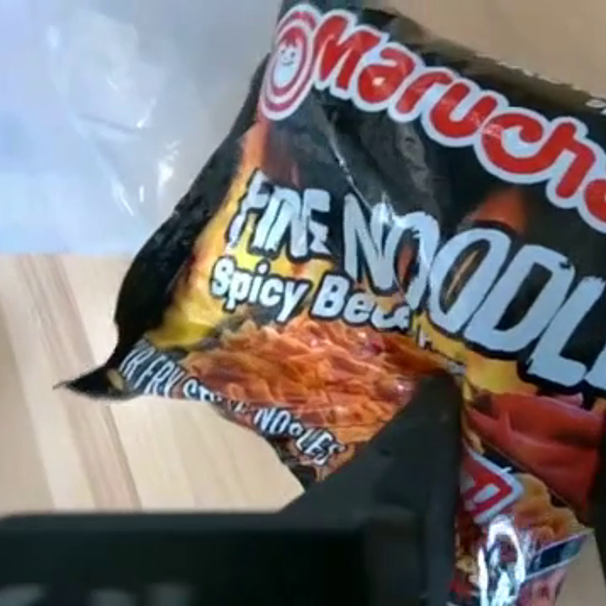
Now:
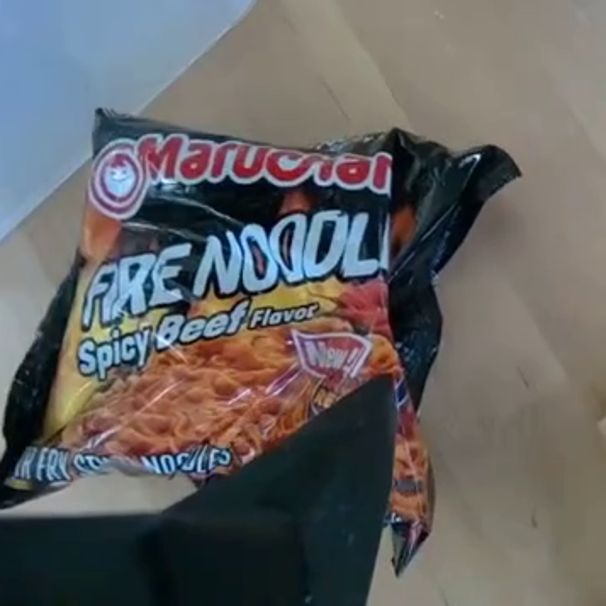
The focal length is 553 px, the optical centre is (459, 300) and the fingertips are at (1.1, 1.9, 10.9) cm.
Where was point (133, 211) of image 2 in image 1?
[284, 114]
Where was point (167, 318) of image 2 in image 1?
[329, 277]
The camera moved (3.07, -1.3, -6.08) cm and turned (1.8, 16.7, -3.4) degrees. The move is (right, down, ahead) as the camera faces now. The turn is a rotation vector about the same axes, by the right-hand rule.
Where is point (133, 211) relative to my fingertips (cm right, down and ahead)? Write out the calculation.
In image 1: (284, 114)
Lens distortion: small
Without the rotation = (284, 114) rotated by (-1.8, -16.7, 3.4) degrees = (99, 91)
Parallax in y = 91 - 211 = -120 px
Pixels from centre = 91 - 300 = -209 px
Depth = (focal length × move down - pixels from centre × move ahead) / parallax = (553 × (-1.3) - (-209) × (-6.08)) / (-120) = (-718.9 - 1270.72) / (-120) = -1989.62 / (-120) = 16.6 cm
Right of the camera = (x - centre x) × depth / focal length = (133 - 459) × 16.6 / 553 = -9.8 cm
Down from the camera = (y - centre y) × depth / focal length = (211 - 300) × 16.6 / 553 = -2.7 cm
From the fingertips = (right, down, depth) - fingertips = (-9.8, -2.7, 16.6) - (1.1, 1.9, 10.9) = (-10.9, -4.6, 5.7) cm
Would closing now pinch that exact spot? no
